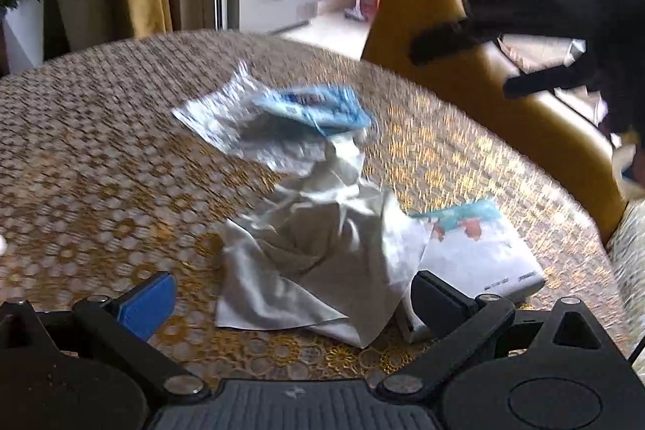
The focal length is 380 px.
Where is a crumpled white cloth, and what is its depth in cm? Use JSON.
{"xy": [317, 252], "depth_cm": 23.1}
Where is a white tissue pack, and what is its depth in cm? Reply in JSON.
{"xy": [477, 252], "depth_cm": 22.7}
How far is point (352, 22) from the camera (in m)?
2.105
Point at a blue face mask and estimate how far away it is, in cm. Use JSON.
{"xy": [308, 107], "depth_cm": 36.5}
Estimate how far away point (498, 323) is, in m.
0.074
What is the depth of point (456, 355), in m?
0.064
